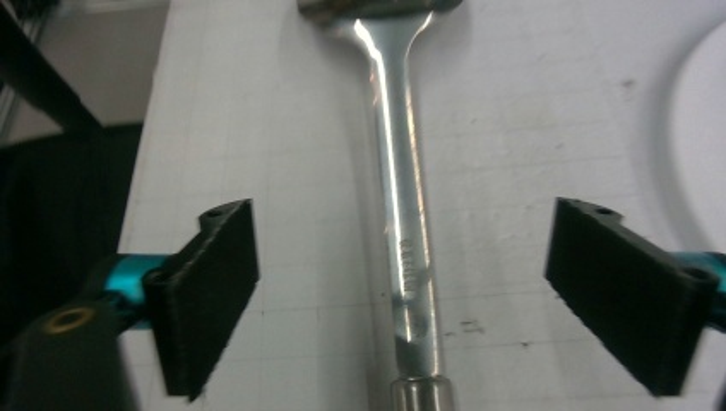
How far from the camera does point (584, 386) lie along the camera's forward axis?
5.45 inches

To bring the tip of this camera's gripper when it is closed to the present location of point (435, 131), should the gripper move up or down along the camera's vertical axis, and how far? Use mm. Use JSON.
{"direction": "up", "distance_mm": 44}

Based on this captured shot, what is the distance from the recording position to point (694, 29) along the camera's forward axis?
7.61 inches

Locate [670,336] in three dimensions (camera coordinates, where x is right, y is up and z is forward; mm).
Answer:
(55, -24, 66)

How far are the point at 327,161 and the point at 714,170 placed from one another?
0.167 meters

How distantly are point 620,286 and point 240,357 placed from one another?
0.457 feet

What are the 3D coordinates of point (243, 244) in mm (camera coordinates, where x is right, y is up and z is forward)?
(-29, -10, 92)

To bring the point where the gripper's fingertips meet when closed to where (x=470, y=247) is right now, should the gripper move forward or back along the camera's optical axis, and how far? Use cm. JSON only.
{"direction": "forward", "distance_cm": 5.0}

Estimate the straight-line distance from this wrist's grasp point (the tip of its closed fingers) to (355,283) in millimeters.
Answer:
58

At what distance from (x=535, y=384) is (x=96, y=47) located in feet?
4.792

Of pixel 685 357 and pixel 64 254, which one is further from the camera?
pixel 64 254

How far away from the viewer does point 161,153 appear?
199 millimetres

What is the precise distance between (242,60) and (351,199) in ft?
0.369

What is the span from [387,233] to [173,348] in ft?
0.370

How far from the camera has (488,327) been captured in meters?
0.150

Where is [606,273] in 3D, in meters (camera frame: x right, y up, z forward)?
(0.053, -0.015, 0.080)

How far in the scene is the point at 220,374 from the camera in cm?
15.4

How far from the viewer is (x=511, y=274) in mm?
157

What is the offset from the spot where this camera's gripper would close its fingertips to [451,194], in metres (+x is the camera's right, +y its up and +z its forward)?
(0.032, 0.011, 0.061)

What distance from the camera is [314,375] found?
150 millimetres

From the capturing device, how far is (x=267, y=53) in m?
0.218

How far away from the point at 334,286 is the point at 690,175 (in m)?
0.156

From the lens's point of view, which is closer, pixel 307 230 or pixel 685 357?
pixel 685 357

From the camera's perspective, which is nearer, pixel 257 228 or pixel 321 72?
pixel 257 228

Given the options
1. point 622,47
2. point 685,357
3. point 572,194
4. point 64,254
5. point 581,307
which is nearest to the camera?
point 685,357

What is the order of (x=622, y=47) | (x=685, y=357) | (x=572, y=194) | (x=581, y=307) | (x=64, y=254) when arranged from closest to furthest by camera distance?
(x=685, y=357)
(x=581, y=307)
(x=572, y=194)
(x=622, y=47)
(x=64, y=254)

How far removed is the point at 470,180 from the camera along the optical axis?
0.573ft
